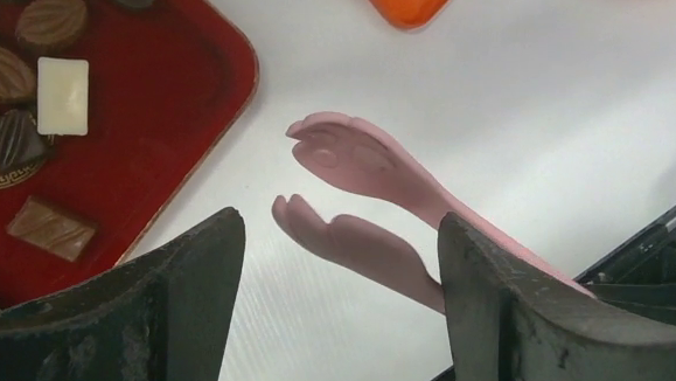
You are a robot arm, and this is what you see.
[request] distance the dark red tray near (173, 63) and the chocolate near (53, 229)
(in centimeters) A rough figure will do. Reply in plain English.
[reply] roughly 10 centimeters
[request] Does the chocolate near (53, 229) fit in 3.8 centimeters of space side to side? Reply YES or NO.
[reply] YES.
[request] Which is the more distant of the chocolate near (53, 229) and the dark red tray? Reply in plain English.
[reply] Probably the dark red tray.
